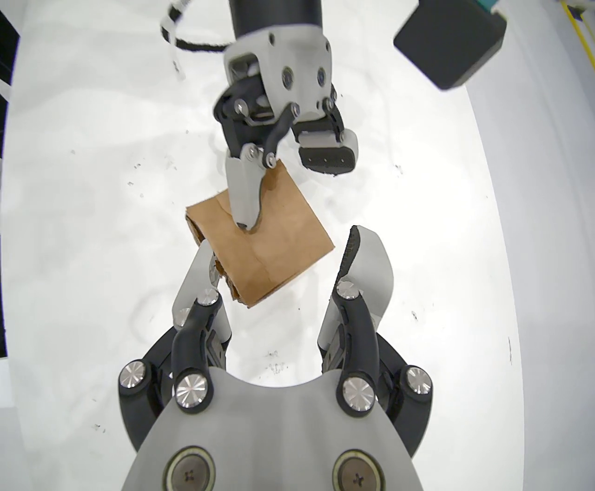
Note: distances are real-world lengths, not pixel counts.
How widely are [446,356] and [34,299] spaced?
456 mm

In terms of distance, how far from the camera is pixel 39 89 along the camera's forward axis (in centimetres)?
24.3

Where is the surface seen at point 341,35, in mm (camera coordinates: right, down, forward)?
(83, -278, 279)

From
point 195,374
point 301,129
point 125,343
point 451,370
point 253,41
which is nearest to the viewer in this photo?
point 195,374

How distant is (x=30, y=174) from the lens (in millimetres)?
233

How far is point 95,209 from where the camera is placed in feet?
0.772

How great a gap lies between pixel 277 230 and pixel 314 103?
0.303 feet

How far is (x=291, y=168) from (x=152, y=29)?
248mm

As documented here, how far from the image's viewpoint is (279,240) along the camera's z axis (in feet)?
0.537

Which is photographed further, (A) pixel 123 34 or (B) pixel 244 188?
(A) pixel 123 34

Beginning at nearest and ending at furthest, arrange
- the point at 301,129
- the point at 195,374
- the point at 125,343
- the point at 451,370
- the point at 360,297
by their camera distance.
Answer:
the point at 195,374 → the point at 360,297 → the point at 301,129 → the point at 125,343 → the point at 451,370

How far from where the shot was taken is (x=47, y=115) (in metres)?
0.241

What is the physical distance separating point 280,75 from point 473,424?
0.415m

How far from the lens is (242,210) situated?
5.95 inches

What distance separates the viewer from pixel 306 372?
237mm

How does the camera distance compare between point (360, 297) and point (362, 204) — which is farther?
point (362, 204)

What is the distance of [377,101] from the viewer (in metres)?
0.274

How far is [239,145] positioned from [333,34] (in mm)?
281

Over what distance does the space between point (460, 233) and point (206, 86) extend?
14.09 inches

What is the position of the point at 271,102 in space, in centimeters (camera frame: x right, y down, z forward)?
(-0.5, -8.2, 12.9)

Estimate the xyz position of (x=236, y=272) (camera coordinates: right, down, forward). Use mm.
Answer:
(-31, 21, 156)

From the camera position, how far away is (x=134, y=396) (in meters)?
0.065

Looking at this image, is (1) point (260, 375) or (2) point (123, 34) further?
(2) point (123, 34)
